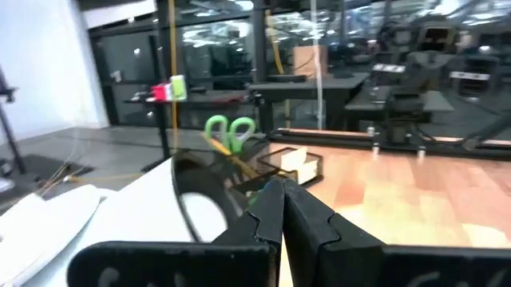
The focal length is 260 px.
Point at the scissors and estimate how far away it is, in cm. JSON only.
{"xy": [233, 142], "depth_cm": 43.5}
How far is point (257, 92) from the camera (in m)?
1.208
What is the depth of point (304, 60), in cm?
126.3
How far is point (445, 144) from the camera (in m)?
0.651
